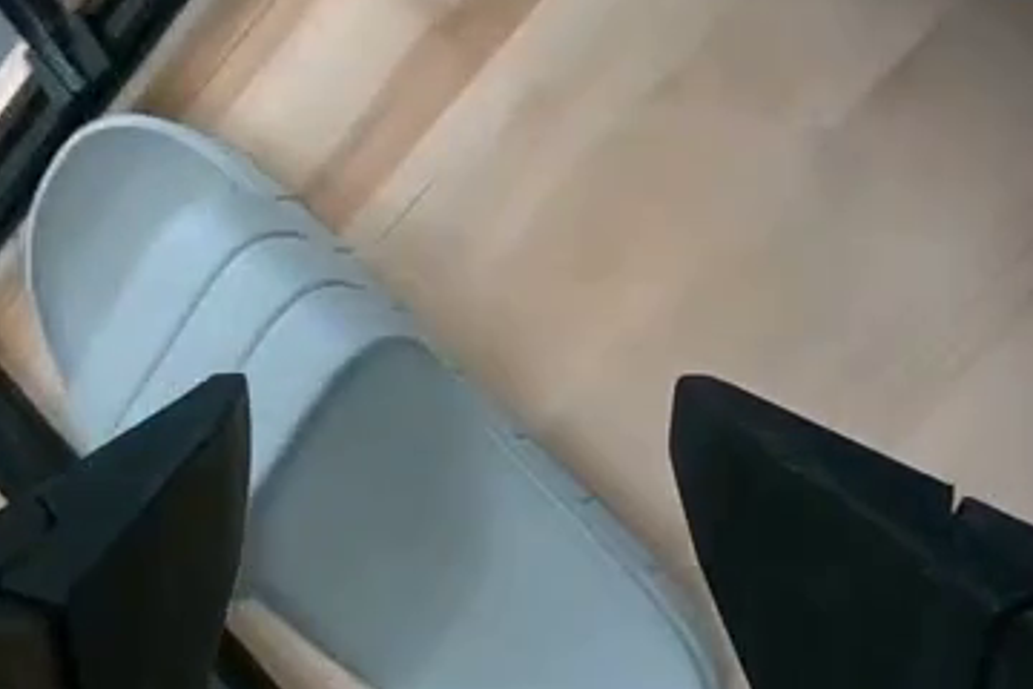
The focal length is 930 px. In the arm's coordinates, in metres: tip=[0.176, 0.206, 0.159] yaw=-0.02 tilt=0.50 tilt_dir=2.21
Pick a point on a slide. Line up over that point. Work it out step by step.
Slide: at (348, 472)
Where the gripper would land: (621, 350)
Error right in the picture ≈ -0.078 m
Error up in the picture ≈ -0.037 m
Picture right, in the arm's axes = (cos(yaw), sin(yaw)) = (cos(-0.02), sin(-0.02)) = (1.000, -0.020)
Picture up, in the arm's axes = (-sin(yaw), cos(yaw)) = (0.020, 1.000)
Move = error right * picture right + error up * picture up = -0.078 * (1.000, -0.020) + (-0.037) * (0.020, 1.000) = (-0.079, -0.035) m
New position = tip + move = (0.176, 0.206) + (-0.079, -0.035) = (0.097, 0.171) m
Distance to move = sqrt((-0.079)^2 + (-0.035)^2) = 0.086 m
Lined up already (within 0.02 m)? 0.086 >= 0.02, so no
